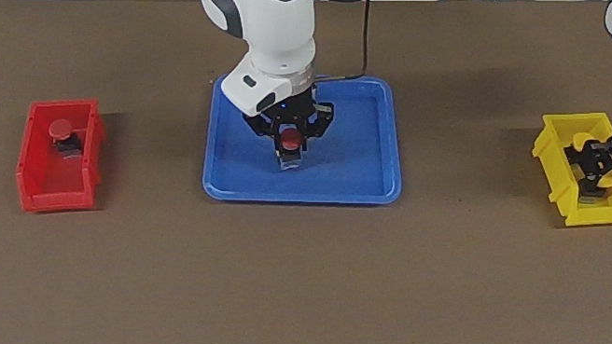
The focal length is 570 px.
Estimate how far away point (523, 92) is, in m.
1.10
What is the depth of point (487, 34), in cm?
119.5
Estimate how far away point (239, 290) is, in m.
0.88
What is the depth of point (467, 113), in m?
1.08
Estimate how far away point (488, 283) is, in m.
0.89
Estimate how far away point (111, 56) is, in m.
1.14
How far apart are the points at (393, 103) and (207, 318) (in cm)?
50.3
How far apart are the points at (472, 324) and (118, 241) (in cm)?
56.4
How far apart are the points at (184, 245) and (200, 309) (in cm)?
10.7
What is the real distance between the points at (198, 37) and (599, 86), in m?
0.80
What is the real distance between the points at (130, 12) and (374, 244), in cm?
69.7
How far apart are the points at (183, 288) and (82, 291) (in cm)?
15.4
